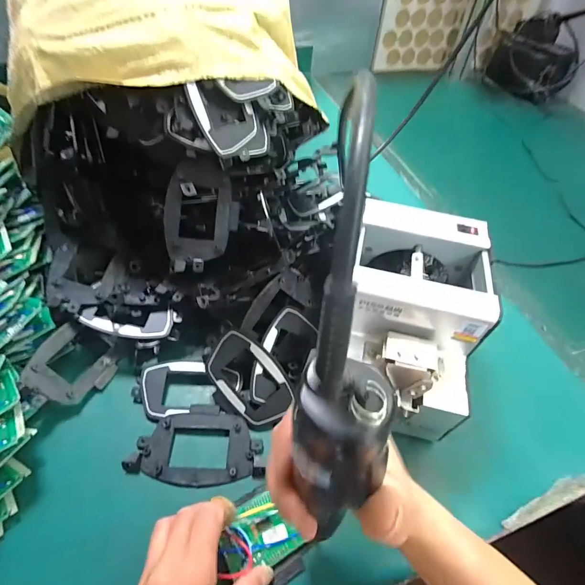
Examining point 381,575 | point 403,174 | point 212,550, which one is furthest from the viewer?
point 403,174

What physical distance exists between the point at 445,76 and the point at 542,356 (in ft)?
2.80

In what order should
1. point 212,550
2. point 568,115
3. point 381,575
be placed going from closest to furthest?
point 212,550, point 381,575, point 568,115

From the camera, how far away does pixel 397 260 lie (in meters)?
0.39

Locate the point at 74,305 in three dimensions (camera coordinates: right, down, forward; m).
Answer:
(-0.222, 0.013, 0.371)

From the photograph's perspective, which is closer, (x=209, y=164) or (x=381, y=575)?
(x=381, y=575)

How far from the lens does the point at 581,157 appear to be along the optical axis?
2.423 feet

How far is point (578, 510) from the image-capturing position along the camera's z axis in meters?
0.48

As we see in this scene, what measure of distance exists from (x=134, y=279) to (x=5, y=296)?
0.388 ft

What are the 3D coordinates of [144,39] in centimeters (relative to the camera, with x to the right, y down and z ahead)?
(-13.1, -22.5, 32.3)

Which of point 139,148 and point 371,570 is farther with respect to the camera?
point 139,148

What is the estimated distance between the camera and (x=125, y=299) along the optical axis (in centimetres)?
38.6

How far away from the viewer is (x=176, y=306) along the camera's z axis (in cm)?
40.0

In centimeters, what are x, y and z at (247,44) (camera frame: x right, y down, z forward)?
(-4.2, -23.2, 34.0)

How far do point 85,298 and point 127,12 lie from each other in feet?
0.89

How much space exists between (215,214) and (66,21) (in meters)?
0.21

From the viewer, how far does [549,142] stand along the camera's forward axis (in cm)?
79.0

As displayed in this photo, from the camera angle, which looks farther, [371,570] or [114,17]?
[114,17]

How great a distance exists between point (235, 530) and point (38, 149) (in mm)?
408

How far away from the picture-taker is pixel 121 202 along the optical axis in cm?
42.2

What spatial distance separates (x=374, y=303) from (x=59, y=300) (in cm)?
30.9

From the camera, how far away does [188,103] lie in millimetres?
334

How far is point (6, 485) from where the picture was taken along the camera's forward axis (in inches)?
12.11
